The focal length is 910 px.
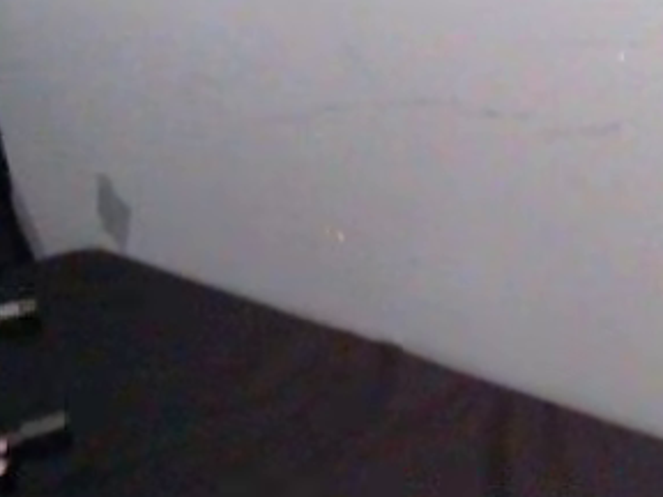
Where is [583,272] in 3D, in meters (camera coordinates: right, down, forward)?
(0.136, 0.013, 0.478)

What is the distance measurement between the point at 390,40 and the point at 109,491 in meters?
0.31

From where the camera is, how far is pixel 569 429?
494mm

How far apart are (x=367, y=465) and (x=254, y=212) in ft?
0.85

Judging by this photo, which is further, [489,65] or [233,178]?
[233,178]

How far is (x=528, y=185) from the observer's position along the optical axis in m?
0.48

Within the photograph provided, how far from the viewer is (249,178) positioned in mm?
692

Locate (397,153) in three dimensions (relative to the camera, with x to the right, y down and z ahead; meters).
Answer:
(0.041, -0.058, 0.555)

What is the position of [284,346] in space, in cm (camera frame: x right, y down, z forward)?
(-3.2, 7.1, 66.4)

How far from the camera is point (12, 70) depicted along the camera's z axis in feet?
3.03

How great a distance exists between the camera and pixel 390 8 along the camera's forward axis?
0.51 metres

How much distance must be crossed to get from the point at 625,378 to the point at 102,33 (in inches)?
19.84

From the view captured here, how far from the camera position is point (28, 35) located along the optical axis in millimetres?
865

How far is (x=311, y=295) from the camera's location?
27.24 inches

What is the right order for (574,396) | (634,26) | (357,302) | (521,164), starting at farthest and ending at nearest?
(357,302)
(574,396)
(521,164)
(634,26)

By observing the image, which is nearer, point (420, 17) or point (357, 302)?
point (420, 17)

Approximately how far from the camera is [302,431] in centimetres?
55.8

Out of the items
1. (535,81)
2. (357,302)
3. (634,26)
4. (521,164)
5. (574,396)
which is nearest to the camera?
(634,26)

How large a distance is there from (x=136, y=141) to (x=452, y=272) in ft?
1.15

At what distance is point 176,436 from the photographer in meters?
0.59

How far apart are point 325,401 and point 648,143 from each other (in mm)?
269

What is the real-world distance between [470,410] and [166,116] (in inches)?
14.06
